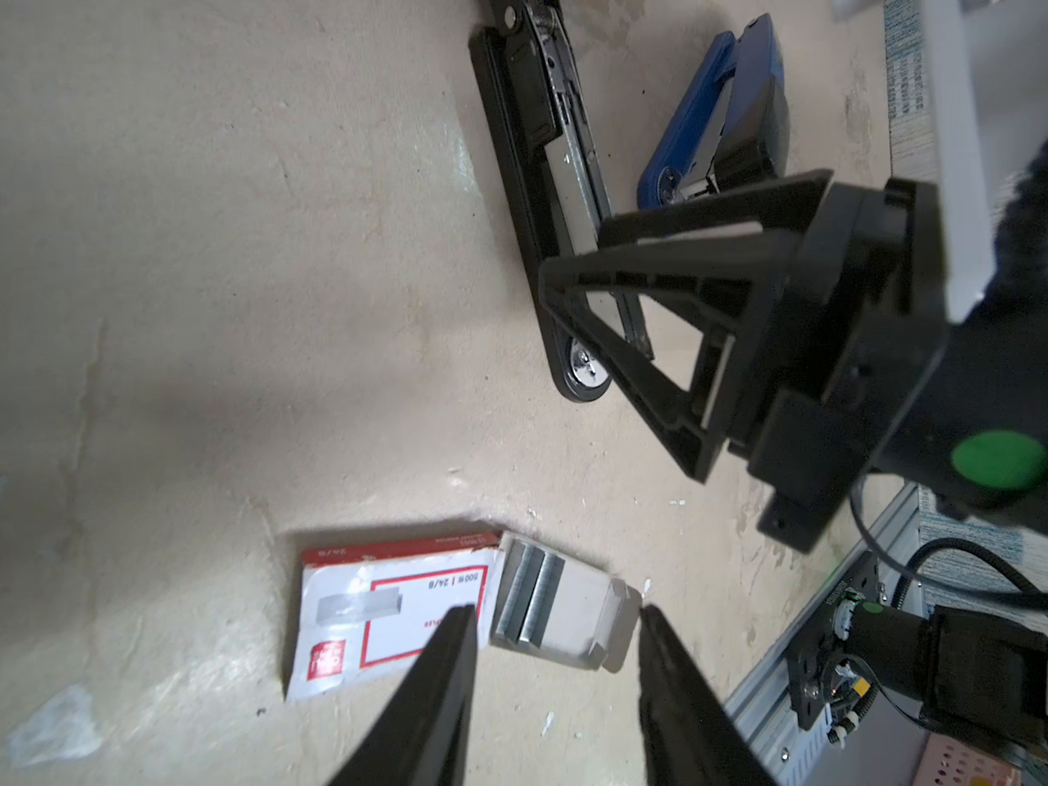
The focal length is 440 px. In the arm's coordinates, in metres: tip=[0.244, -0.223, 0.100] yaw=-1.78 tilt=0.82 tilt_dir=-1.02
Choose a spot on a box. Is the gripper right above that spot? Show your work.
Box: pixel (393, 614)
Spot straight below the gripper: (416, 550)
Offset right in the picture ≈ -0.006 m
Offset up in the picture ≈ -0.020 m
Picture right, in the arm's axes = (cos(yaw), sin(yaw)) = (cos(-1.78), sin(-1.78)) = (-0.208, -0.978)
Picture up, in the arm's axes = (-sin(yaw), cos(yaw)) = (0.978, -0.208)
Move = offset right × picture right + offset up × picture up = -0.006 × (-0.208, -0.978) + (-0.020) × (0.978, -0.208) = (-0.018, 0.010) m
Goal = tip + move = (0.244, -0.223) + (-0.018, 0.010) = (0.226, -0.213) m
Distance to move = √((-0.018)² + 0.010²) = 0.021 m
Lined up (within 0.02 m)? 0.021 ≥ 0.02, so no
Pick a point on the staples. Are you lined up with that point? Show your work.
Staples: pixel (528, 597)
Spot straight below the gripper: (416, 550)
Offset right in the picture ≈ 0.054 m
Offset up in the picture ≈ -0.031 m
Picture right, in the arm's axes = (cos(yaw), sin(yaw)) = (cos(-1.78), sin(-1.78)) = (-0.208, -0.978)
Picture up, in the arm's axes = (-sin(yaw), cos(yaw)) = (0.978, -0.208)
Move = offset right × picture right + offset up × picture up = 0.054 × (-0.208, -0.978) + (-0.031) × (0.978, -0.208) = (-0.042, -0.046) m
Goal = tip + move = (0.244, -0.223) + (-0.042, -0.046) = (0.202, -0.269) m
Distance to move = √((-0.042)² + (-0.046)²) = 0.062 m
Lined up (within 0.02 m)? 0.062 ≥ 0.02, so no
